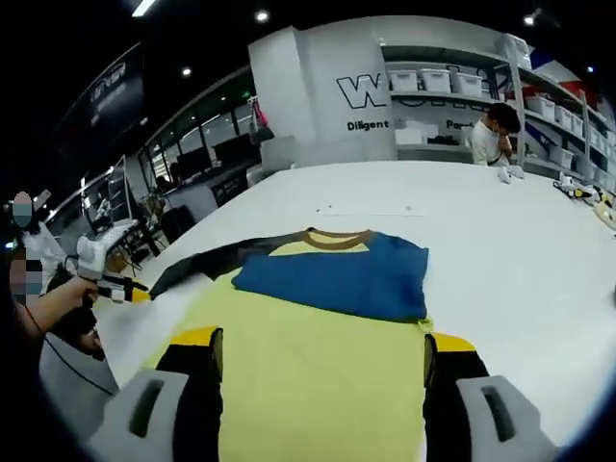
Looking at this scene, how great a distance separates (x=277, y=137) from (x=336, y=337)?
2634mm

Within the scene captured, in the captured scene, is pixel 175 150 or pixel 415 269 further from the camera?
pixel 175 150

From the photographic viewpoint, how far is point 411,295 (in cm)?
23.0

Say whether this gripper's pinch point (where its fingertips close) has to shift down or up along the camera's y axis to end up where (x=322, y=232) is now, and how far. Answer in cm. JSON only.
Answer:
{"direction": "up", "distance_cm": 7.3}

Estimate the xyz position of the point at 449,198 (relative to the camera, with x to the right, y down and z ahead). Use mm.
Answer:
(353, -115, 460)

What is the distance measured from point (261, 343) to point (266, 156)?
7.940 feet

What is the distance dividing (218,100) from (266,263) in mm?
4080

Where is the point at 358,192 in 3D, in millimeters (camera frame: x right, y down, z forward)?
(119, -149, 597)

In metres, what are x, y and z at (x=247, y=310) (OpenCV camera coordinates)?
(-0.104, 0.101, 0.271)

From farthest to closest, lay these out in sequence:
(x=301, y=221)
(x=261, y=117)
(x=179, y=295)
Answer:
1. (x=261, y=117)
2. (x=301, y=221)
3. (x=179, y=295)

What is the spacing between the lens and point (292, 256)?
1.177 ft

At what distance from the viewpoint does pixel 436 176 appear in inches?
24.84

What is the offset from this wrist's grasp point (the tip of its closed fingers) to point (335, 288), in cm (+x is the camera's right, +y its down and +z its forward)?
(1.1, 1.0, 14.9)

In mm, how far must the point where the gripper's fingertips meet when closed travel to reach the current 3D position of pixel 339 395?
97

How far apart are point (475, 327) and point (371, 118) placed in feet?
8.527

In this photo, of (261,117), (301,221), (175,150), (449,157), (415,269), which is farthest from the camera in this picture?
(175,150)

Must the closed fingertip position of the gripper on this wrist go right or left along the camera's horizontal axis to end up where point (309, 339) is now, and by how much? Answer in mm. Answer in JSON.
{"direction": "left", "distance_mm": 23}

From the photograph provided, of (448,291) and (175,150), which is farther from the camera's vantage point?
(175,150)

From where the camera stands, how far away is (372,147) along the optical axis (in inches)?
91.81

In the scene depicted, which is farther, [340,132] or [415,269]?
[340,132]

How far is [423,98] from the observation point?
1738 millimetres

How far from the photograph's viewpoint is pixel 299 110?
210.1cm

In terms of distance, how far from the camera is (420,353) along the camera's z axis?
171 millimetres

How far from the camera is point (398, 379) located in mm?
154

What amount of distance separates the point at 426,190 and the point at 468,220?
0.207 meters

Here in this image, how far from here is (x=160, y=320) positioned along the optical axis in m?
0.267

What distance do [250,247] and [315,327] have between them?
0.794ft
